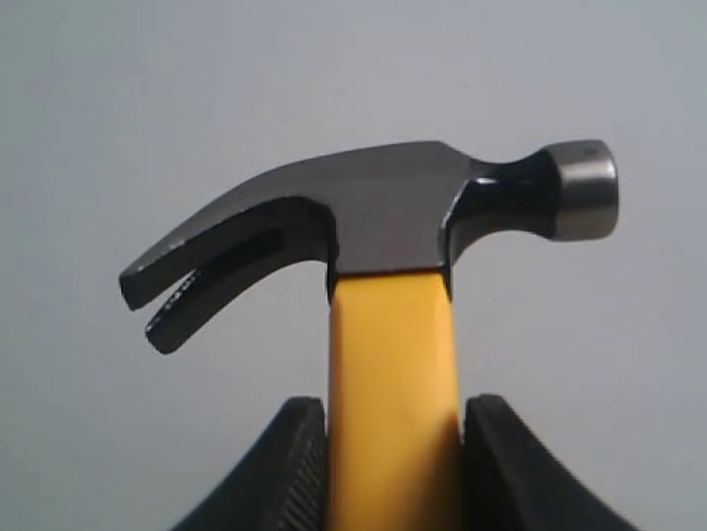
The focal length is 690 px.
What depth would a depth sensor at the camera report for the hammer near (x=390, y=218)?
13.0 cm
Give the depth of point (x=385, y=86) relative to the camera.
45.9 cm
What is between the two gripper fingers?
The hammer's handle
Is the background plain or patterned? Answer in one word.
Plain
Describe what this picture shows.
A claw hammer with a dark metal head and a yellow handle is held upright between two black gripper fingers against a plain grey background.
